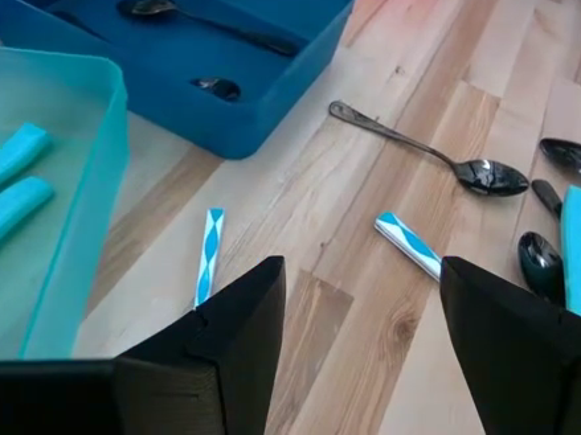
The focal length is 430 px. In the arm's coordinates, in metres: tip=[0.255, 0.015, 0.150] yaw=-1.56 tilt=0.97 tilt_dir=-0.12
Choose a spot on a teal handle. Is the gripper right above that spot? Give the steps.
Teal handle: at (27, 195)
Where the gripper would land: (290, 397)
Offset right in the image ≈ -0.172 m
Offset up in the image ≈ 0.106 m
Image right, in the arm's axes = (cos(yaw), sin(yaw)) = (cos(-1.56), sin(-1.56)) = (0.011, -1.000)
Image up, in the arm's axes = (-sin(yaw), cos(yaw)) = (1.000, 0.011)
Move = offset right × image right + offset up × image up = -0.172 × (0.011, -1.000) + 0.106 × (1.000, 0.011) = (0.104, 0.173) m
Goal = tip + move = (0.255, 0.015) + (0.104, 0.173) = (0.359, 0.188) m
Length of the move = √(0.104² + 0.173²) = 0.202 m
Lined up (within 0.02 m)? 0.202 ≥ 0.02, so no
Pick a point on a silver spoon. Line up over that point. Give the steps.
Silver spoon: at (142, 5)
Where the gripper would land: (290, 397)
Offset right in the image ≈ -0.155 m
Offset up in the image ≈ 0.320 m
Image right, in the arm's axes = (cos(yaw), sin(yaw)) = (cos(-1.56), sin(-1.56)) = (0.011, -1.000)
Image up, in the arm's axes = (-sin(yaw), cos(yaw)) = (1.000, 0.011)
Move = offset right × image right + offset up × image up = -0.155 × (0.011, -1.000) + 0.320 × (1.000, 0.011) = (0.318, 0.159) m
Goal = tip + move = (0.255, 0.015) + (0.318, 0.159) = (0.573, 0.174) m
Length of the move = √(0.318² + 0.159²) = 0.356 m
Lined up to begin with (within 0.02 m)? 0.356 ≥ 0.02, so no
